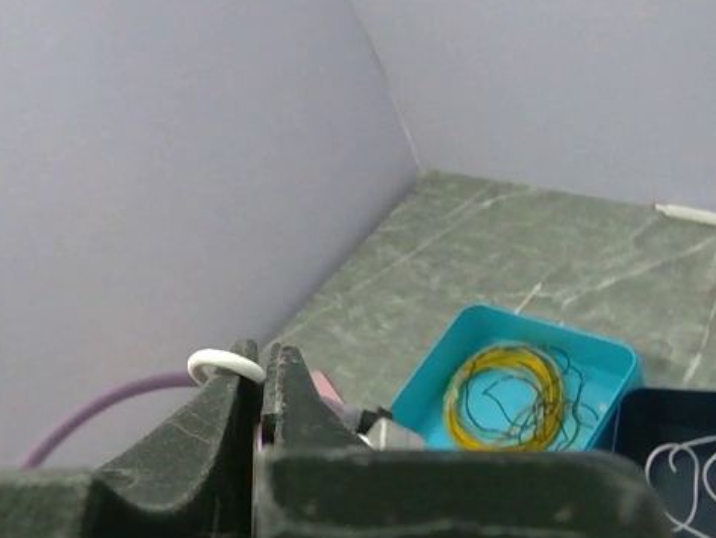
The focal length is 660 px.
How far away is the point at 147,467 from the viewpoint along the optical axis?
7.5 centimetres

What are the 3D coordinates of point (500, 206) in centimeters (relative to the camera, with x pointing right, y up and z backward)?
(18.3, 8.1, -88.0)

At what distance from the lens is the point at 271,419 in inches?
3.76

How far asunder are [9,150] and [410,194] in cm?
55.4

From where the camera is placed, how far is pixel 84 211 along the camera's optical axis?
694 millimetres

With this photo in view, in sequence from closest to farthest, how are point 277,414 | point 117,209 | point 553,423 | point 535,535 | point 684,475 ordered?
point 535,535 < point 277,414 < point 684,475 < point 553,423 < point 117,209

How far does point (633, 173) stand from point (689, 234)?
0.296 feet

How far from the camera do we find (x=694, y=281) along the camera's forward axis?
68.0 cm

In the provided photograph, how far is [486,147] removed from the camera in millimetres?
900

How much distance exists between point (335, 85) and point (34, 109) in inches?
15.73

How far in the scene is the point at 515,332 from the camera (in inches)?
27.12

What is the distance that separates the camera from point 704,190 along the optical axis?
715 mm

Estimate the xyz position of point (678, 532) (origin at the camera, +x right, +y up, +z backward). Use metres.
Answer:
(0.243, -0.201, -0.519)

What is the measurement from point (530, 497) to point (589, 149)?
80.3cm

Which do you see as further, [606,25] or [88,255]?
[88,255]

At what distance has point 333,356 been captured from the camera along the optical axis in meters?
0.809

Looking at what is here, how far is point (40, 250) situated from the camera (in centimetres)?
67.0

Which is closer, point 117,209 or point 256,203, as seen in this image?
point 117,209

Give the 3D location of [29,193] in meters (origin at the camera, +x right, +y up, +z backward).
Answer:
(-0.341, 0.079, -0.651)

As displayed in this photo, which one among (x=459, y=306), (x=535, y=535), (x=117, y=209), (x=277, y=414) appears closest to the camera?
(x=535, y=535)

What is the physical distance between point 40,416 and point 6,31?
410 millimetres

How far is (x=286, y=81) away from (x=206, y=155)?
5.82 inches

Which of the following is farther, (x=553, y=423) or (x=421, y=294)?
(x=421, y=294)
